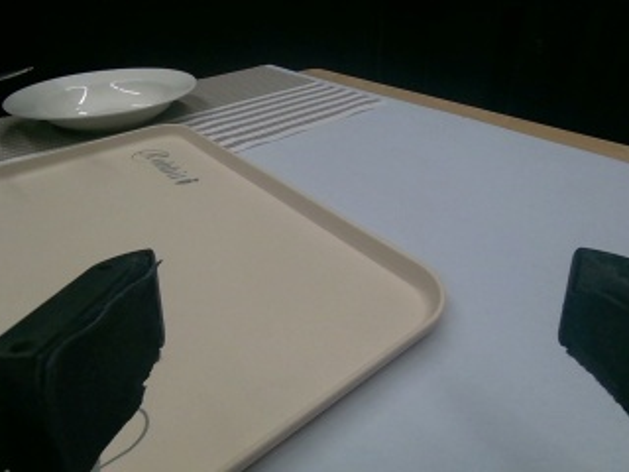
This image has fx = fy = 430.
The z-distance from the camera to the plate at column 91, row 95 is 568 mm.
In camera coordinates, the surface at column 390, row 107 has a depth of 537 mm.
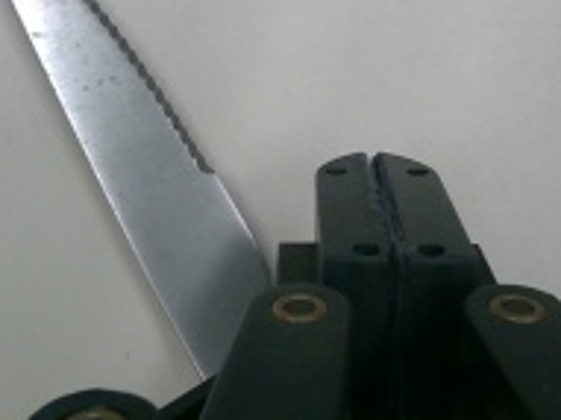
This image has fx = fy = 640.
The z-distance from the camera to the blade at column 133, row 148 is 125 mm.
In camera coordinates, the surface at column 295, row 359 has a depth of 65 mm.
